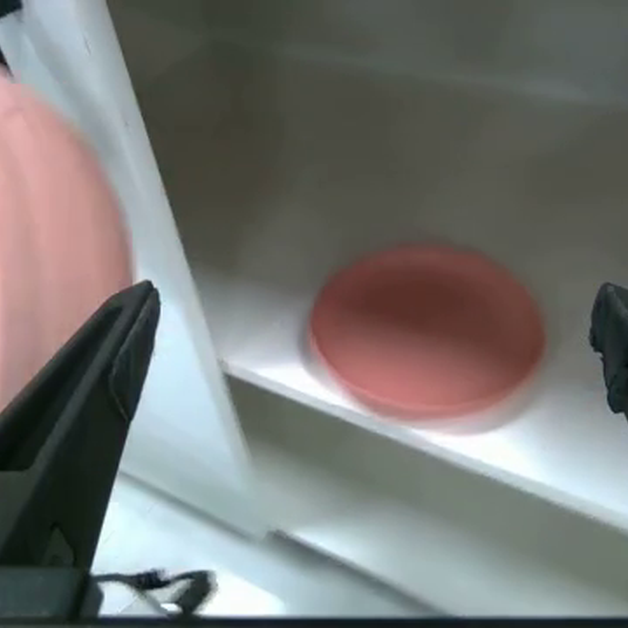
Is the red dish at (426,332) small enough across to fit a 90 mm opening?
nope
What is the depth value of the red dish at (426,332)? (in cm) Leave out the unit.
39.2
